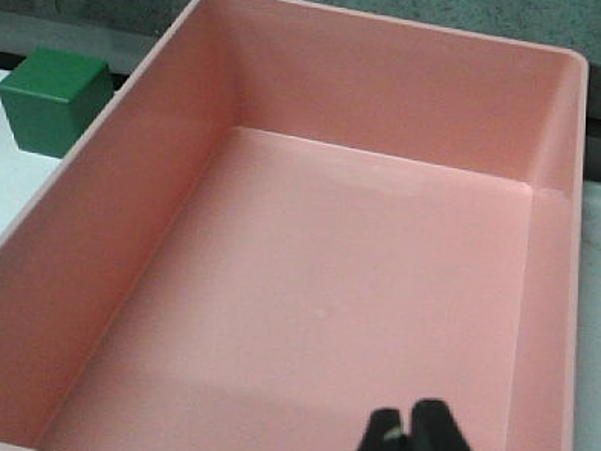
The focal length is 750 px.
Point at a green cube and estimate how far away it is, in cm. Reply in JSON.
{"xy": [57, 90], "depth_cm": 46.7}
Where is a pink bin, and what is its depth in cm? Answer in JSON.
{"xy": [311, 228], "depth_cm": 47.2}
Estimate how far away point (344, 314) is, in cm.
42.8
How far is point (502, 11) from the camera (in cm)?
50.1
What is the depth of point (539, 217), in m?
0.472
